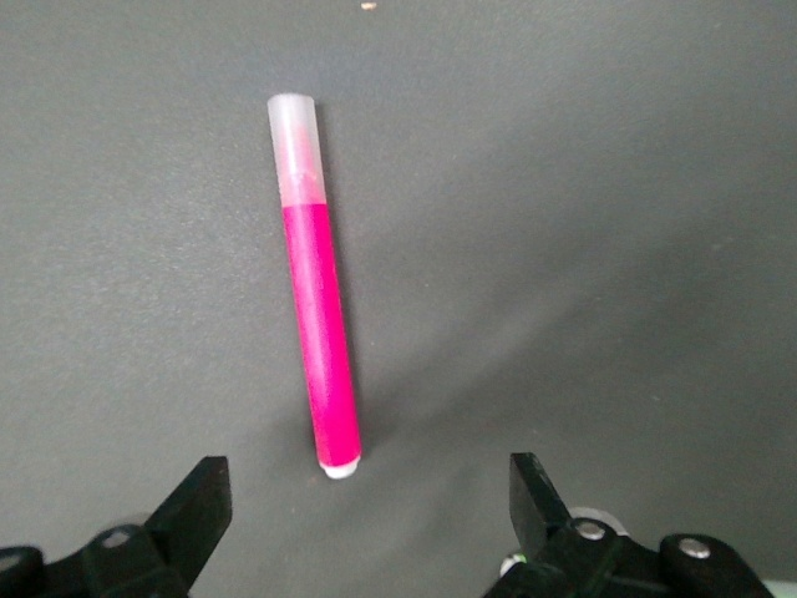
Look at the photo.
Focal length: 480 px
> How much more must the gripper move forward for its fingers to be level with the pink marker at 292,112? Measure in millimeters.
9 mm.
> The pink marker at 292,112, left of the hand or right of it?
Left.
